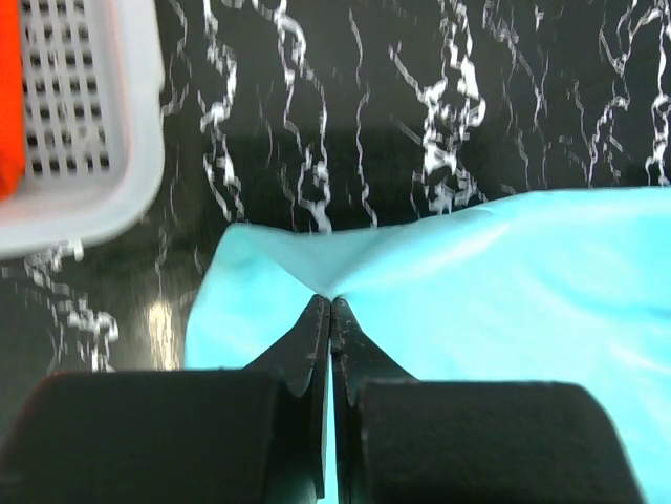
Does the surface at (253, 201) sit beyond the 200 millimetres mark from the camera?
a: Yes
b: No
=> a
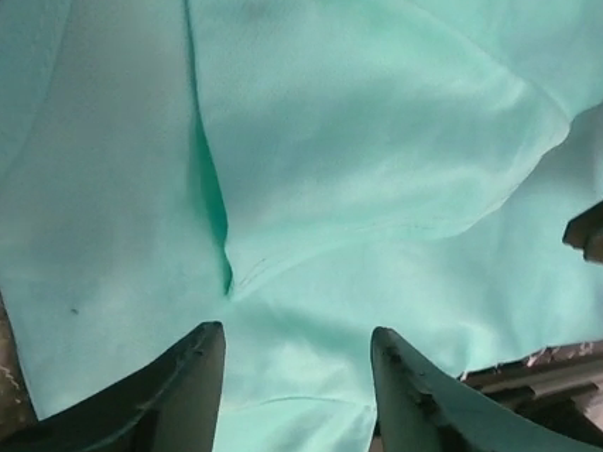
Does the surface at (454, 158) sit beyond the 100 millimetres mark from the camera?
a: Yes
b: No
=> a
